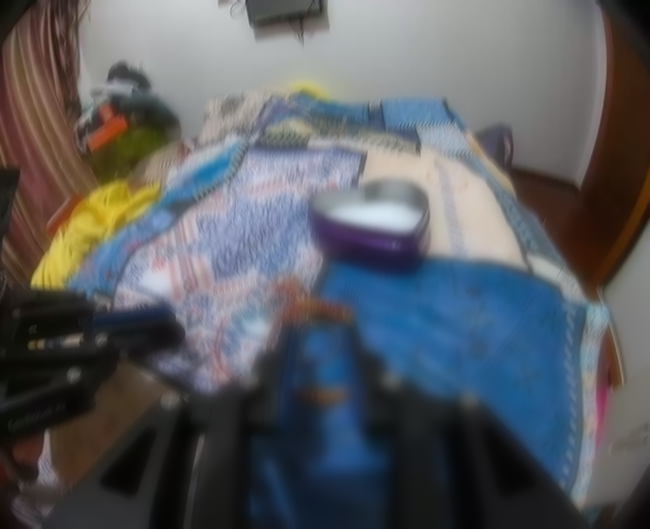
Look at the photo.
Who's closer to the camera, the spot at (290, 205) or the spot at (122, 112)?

the spot at (290, 205)

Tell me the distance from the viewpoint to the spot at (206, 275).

~0.175 meters

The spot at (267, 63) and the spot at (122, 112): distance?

~0.923 meters

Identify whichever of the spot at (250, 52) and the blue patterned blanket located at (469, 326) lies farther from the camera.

the spot at (250, 52)

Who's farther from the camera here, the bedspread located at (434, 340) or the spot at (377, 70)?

the spot at (377, 70)

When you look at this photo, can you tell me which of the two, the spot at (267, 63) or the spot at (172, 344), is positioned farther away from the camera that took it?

the spot at (267, 63)

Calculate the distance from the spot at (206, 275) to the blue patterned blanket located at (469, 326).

~0.179 meters

